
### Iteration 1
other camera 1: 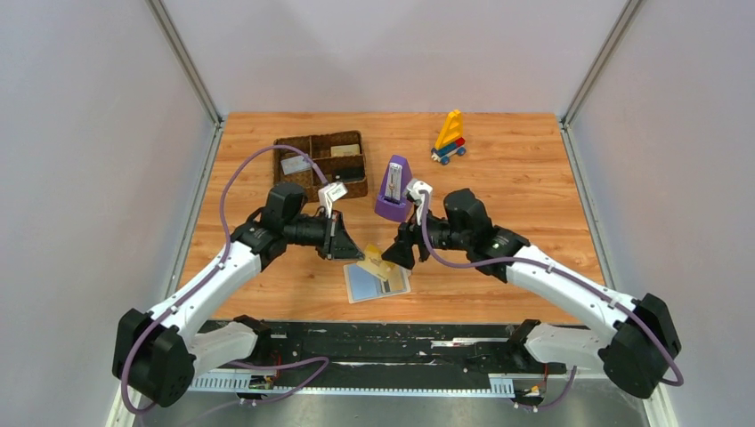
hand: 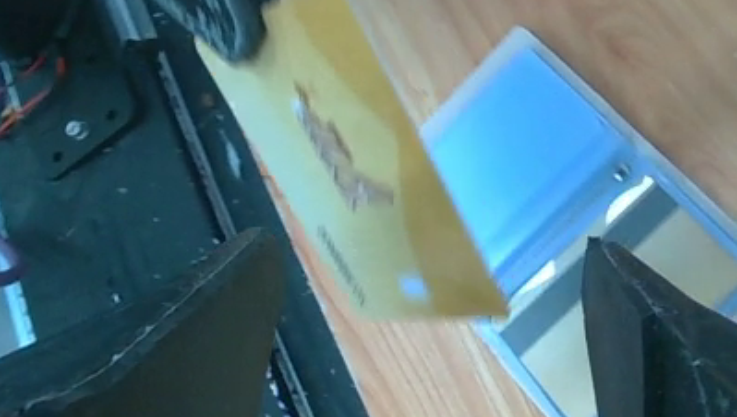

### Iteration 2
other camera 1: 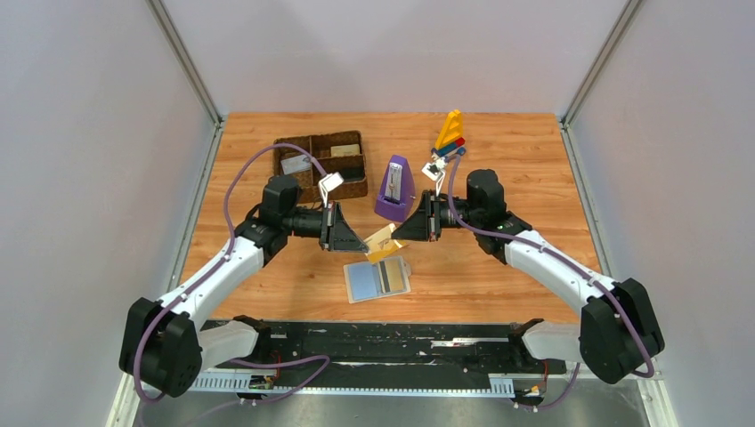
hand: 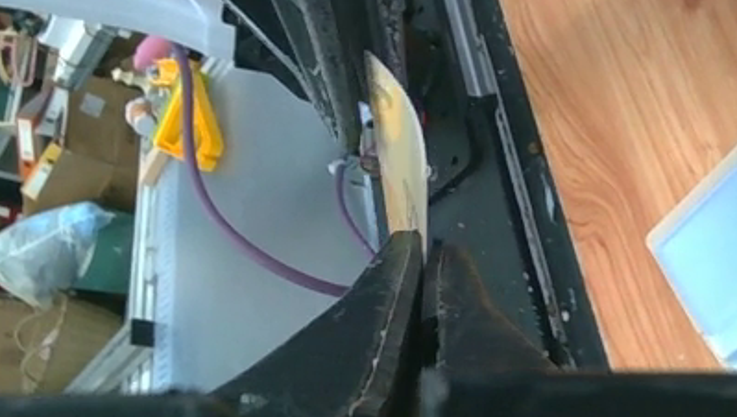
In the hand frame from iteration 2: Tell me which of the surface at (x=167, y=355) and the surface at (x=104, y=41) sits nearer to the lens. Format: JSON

{"value": "surface at (x=167, y=355)"}

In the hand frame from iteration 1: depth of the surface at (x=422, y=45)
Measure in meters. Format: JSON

{"value_m": 0.367}

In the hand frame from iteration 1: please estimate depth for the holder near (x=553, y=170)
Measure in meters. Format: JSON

{"value_m": 0.319}

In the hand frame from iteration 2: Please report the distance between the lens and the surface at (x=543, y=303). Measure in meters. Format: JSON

{"value_m": 0.425}

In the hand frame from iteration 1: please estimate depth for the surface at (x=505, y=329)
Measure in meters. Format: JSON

{"value_m": 0.315}

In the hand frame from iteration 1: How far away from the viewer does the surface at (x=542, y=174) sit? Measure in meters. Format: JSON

{"value_m": 0.321}

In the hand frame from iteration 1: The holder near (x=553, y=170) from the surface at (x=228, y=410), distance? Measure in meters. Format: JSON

{"value_m": 0.224}

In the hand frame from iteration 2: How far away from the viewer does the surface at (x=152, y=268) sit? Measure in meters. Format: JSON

{"value_m": 0.944}

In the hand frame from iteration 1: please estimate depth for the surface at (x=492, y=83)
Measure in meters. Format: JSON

{"value_m": 0.340}

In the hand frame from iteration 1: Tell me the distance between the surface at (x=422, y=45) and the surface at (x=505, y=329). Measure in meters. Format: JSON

{"value_m": 0.138}

